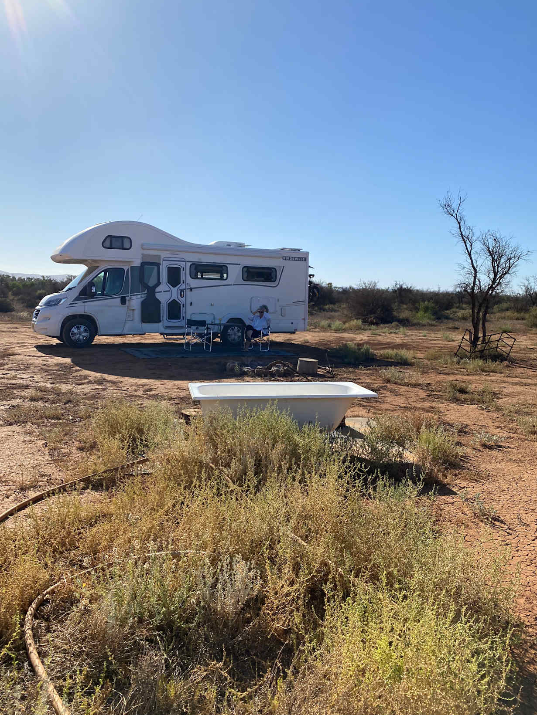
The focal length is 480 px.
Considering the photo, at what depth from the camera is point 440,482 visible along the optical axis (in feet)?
16.1

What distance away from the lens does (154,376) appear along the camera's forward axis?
10.2m

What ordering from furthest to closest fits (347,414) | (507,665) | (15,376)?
(15,376), (347,414), (507,665)

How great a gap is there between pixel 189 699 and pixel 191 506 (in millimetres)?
1269

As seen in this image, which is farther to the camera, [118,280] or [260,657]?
[118,280]

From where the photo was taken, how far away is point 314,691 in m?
1.96

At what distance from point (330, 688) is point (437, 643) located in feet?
1.57

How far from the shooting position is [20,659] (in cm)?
227

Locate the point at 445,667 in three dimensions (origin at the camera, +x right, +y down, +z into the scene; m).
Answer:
(0.68, 1.20, 1.86)

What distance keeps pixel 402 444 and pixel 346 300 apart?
3241 centimetres

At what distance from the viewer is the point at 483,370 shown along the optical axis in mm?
12542

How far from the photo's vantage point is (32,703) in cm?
191

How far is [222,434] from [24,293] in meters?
32.1

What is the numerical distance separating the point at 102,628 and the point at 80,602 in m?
0.30

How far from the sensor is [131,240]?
13.2 metres

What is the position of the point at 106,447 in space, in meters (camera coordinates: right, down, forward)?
(-1.62, 0.90, 4.85)

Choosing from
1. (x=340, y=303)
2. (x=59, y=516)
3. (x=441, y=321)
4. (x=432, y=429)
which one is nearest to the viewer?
(x=59, y=516)

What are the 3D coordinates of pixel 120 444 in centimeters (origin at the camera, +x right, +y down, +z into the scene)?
(-153, 90, 502)

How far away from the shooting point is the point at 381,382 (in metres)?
10.5

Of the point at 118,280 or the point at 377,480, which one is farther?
the point at 118,280

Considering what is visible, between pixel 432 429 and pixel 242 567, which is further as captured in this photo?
pixel 432 429

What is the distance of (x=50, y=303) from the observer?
12.9 metres

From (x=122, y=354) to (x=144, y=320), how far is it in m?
1.15
